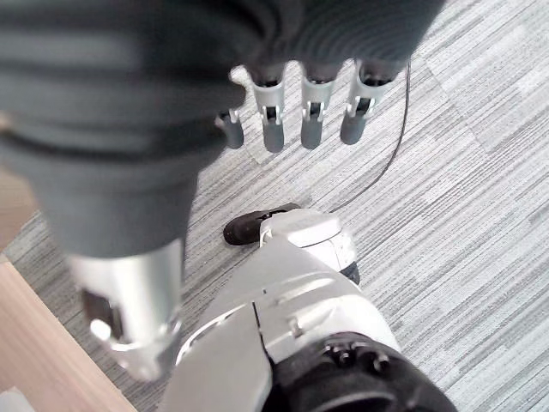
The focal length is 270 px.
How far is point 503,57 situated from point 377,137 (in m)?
0.332

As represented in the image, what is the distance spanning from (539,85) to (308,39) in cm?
84.8

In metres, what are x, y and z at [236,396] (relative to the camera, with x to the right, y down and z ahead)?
(-0.008, 0.060, 0.094)

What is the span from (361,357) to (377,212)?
0.560 m

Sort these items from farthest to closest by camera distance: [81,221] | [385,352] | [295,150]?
[295,150] > [385,352] > [81,221]

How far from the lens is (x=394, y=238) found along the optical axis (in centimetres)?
60.9

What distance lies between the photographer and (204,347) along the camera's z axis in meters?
0.131

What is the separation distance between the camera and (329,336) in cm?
10.2

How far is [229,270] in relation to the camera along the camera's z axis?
60.2 centimetres

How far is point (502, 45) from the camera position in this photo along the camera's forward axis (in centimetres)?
57.4

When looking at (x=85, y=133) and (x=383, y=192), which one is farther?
(x=383, y=192)

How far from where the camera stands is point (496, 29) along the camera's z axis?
1.870 ft

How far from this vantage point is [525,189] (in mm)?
620

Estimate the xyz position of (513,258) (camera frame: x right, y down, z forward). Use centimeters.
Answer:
(58.7, 8.7, 62.9)

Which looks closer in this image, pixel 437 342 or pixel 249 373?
pixel 249 373

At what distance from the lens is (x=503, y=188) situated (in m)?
0.617

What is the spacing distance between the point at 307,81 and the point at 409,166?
544 mm

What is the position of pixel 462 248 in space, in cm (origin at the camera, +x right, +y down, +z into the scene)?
(46.2, 6.2, 62.3)

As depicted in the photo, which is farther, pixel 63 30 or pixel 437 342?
pixel 437 342

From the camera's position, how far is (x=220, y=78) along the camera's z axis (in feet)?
0.176

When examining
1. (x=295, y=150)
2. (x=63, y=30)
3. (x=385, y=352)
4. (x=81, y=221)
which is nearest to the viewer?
(x=63, y=30)

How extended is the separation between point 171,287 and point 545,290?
3.030 feet

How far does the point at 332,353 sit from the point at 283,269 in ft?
0.326
